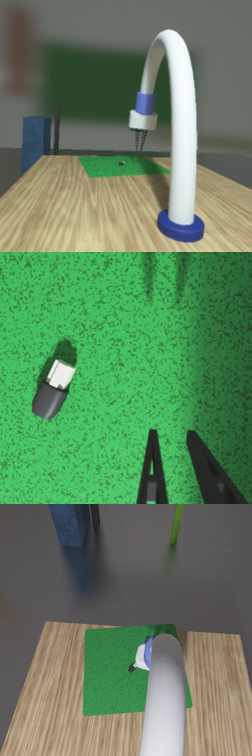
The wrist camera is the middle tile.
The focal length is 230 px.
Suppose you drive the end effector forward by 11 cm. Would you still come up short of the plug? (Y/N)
N.
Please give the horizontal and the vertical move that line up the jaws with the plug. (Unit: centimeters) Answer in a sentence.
Centering the claw on the plug means moving it 6.4 cm to the left and 0.1 cm up.
